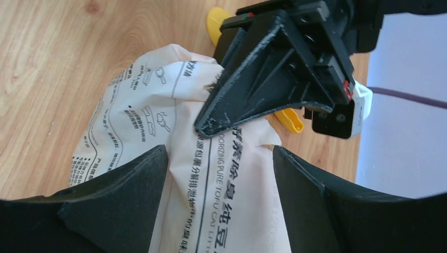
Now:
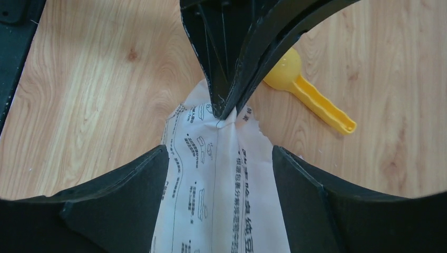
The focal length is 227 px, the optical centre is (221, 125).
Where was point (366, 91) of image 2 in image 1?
hidden
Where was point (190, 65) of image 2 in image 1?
[163, 37]
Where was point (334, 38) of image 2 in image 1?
hidden
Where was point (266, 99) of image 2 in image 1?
hidden
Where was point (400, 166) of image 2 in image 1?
[323, 164]
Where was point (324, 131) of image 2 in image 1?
[276, 128]
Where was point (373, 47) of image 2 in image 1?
hidden
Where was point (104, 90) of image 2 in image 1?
[48, 42]
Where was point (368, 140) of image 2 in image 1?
[305, 140]
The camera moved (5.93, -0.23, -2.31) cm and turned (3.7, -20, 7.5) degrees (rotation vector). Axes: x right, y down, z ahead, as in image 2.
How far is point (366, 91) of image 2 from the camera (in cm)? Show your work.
Same point in image 1: hidden, so can't triangulate
Estimated depth: about 38.4 cm
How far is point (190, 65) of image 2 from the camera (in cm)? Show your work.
Same point in image 1: (163, 37)
Lens distortion: small
With the camera's turn undone = (163, 37) rotated by (-3.7, 20, -7.5) degrees = (234, 59)
Shift in x = 234 - 190 = 44 px
Pixels from centre = 234 - 221 = 13 px
Depth = (focal length * move right - pixels from centre * move ahead) / shift = (227 * 5.93 - 13 * (-2.31)) / 44 = (1346.11 - (-30.03)) / 44 = 1376.14 / 44 = 31.3 cm
